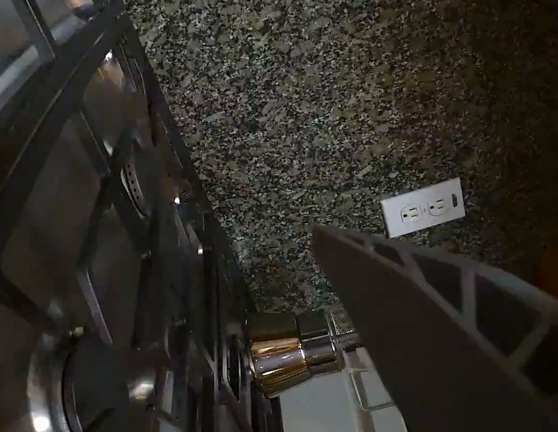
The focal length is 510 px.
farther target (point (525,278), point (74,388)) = point (525,278)
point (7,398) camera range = 19cm
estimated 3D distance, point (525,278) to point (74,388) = 81cm
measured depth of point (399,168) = 73cm
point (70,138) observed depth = 30cm
